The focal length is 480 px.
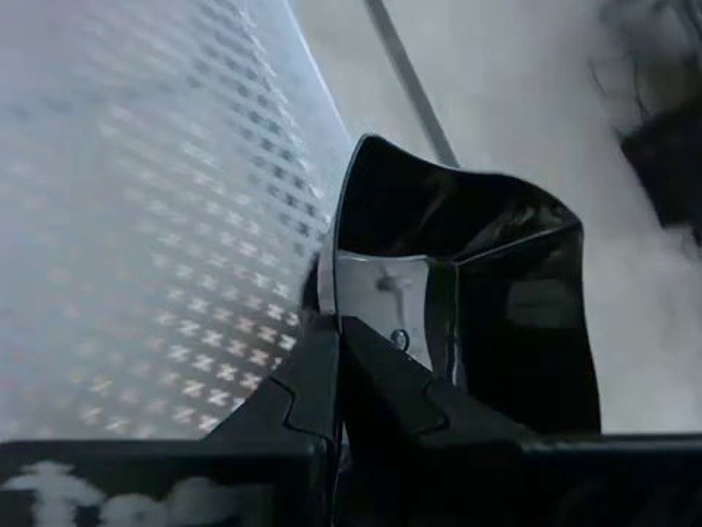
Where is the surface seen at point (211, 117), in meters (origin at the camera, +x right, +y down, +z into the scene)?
(-0.120, -0.125, 0.399)

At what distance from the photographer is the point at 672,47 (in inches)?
97.52

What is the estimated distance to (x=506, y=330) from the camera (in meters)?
0.153

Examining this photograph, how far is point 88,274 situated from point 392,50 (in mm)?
1630

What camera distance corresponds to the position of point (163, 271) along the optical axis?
347 mm

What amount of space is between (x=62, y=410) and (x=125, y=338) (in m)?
0.060

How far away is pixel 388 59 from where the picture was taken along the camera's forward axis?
1.703 metres

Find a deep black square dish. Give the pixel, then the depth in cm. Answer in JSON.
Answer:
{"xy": [478, 293], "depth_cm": 16.0}

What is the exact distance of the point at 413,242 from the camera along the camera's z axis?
15.8cm

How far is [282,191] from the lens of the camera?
1.363 feet

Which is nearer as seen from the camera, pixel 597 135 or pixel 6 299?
pixel 6 299

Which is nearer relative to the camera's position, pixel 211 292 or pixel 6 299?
pixel 6 299

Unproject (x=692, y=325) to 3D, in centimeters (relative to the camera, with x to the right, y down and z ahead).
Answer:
(142.2, 26.1, 214.5)

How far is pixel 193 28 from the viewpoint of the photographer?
0.412 metres

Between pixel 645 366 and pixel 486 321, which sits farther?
pixel 645 366

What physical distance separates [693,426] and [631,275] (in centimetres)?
61.7

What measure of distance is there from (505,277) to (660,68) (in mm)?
2941

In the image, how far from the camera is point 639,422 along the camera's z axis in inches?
72.06
